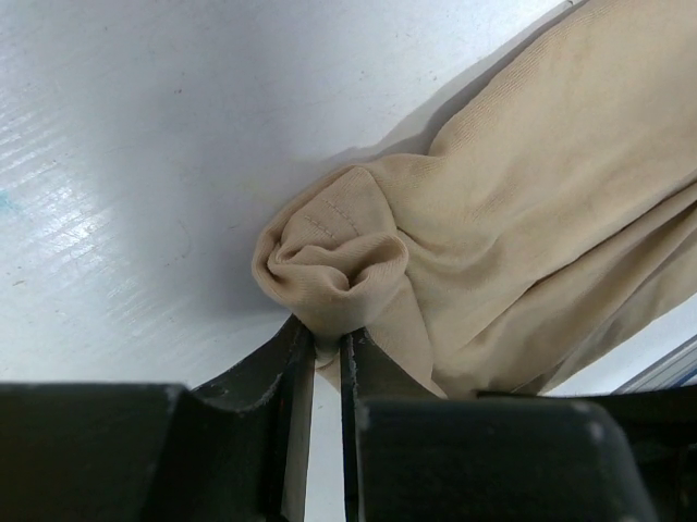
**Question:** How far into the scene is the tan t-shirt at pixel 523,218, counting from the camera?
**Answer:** 16.4 centimetres.

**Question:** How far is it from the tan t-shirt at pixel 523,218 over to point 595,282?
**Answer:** 7.7 centimetres.

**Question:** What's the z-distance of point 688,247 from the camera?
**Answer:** 22.0 centimetres.

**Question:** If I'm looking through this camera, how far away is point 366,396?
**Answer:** 7.3 centimetres.

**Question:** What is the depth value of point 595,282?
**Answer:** 21.0 centimetres.

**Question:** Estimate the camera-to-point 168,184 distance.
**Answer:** 10.9 centimetres.

